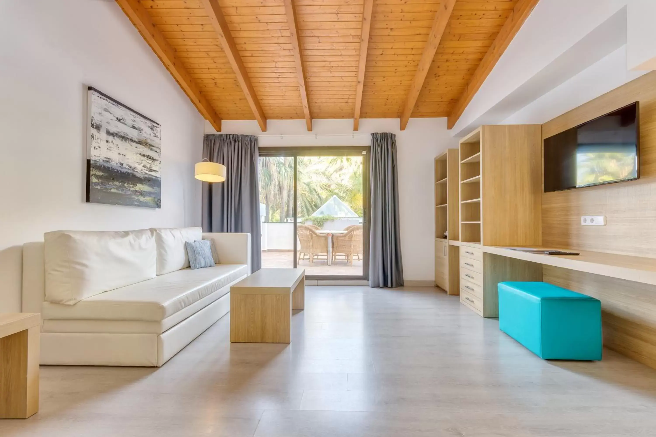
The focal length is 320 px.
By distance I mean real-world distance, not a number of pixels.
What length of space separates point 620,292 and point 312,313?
246 cm

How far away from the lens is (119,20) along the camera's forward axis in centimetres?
312

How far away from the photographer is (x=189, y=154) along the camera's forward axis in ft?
14.7

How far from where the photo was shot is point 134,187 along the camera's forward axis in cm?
328

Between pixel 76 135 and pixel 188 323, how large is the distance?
5.87ft

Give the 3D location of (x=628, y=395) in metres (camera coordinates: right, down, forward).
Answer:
(1.59, 0.94, 1.69)

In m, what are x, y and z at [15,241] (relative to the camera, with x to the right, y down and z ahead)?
(-2.05, 0.15, 2.09)

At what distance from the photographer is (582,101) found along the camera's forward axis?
2625mm

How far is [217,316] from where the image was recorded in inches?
118

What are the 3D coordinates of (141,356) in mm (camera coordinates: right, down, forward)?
(-1169, 866, 2006)

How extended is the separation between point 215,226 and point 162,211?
94cm

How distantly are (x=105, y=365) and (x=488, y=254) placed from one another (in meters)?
3.26

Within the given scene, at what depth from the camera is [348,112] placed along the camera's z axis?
186 inches

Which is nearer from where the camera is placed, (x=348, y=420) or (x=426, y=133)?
(x=348, y=420)

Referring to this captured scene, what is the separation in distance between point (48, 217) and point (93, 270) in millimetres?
644

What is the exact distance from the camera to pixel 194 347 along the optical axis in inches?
92.4

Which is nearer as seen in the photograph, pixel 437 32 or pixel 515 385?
pixel 515 385

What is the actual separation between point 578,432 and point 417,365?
32.9 inches

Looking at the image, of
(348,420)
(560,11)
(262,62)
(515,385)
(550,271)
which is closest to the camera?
(348,420)

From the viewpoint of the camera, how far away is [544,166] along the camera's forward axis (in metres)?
2.97

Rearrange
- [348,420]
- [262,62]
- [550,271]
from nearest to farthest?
[348,420]
[550,271]
[262,62]

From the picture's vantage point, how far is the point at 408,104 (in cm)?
433
